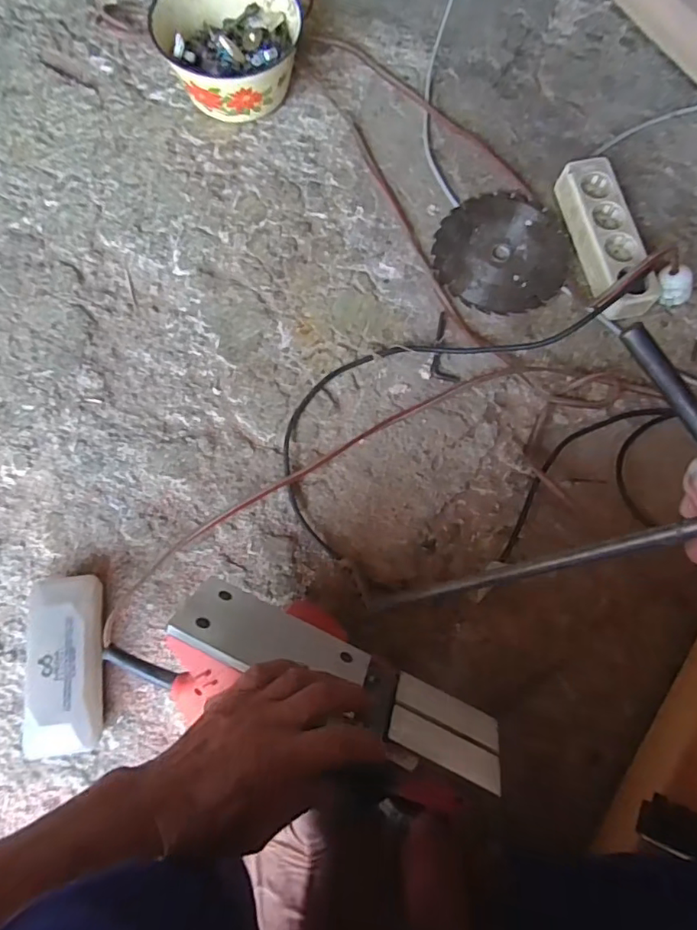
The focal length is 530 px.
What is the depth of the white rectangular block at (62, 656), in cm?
50.2
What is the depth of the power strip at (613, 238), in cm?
65.2
